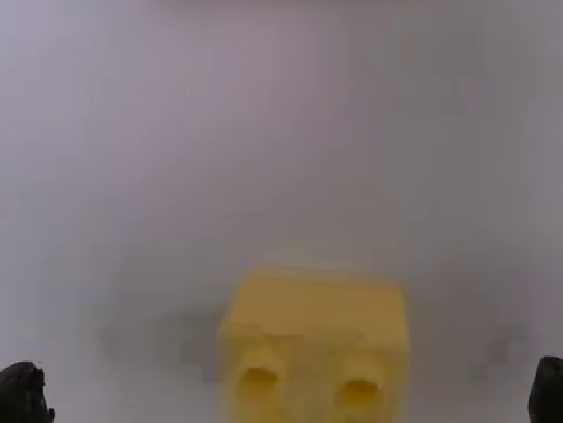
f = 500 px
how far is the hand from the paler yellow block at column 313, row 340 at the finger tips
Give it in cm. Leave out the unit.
2.0
